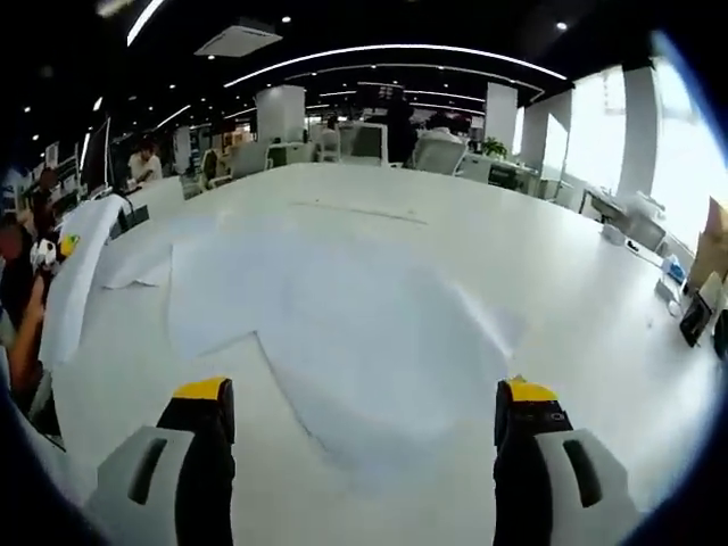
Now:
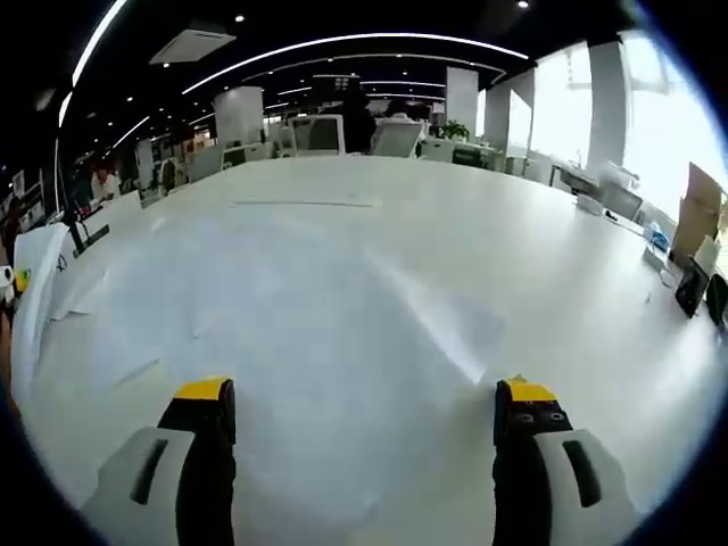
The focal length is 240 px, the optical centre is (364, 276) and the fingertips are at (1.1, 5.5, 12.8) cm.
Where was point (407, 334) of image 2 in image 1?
[448, 335]
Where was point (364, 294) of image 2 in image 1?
[411, 298]
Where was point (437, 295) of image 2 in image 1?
[476, 304]
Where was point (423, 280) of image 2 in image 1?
[470, 290]
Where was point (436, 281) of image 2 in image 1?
[476, 292]
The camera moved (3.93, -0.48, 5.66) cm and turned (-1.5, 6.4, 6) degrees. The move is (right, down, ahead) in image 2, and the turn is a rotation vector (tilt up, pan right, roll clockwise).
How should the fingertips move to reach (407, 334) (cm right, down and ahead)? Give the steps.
Match in image 1: (448, 335)
Lens distortion: too large to triangulate
Depth by eye ≈ 14.5 cm
Right of the camera ≈ 2.7 cm
Down from the camera ≈ 3.7 cm
Offset = (right, down, depth) − fingertips = (2.7, 3.7, 14.5) − (1.1, 5.5, 12.8) = (1.6, -1.8, 1.7) cm
Would closing now pinch that exact spot? no
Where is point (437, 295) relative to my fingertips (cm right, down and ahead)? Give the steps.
Match in image 1: (476, 304)
Lens distortion: too large to triangulate
Depth by eye ≈ 17.6 cm
Right of the camera = (x − centre x) × depth ÷ focal length = (437 − 364) × 17.6 ÷ 240 = 5.4 cm
Down from the camera = (y − centre y) × depth ÷ focal length = (295 − 276) × 17.6 ÷ 240 = 1.4 cm
Offset = (right, down, depth) − fingertips = (5.4, 1.4, 17.6) − (1.1, 5.5, 12.8) = (4.3, -4.1, 4.8) cm
Would closing now pinch that exact spot? no
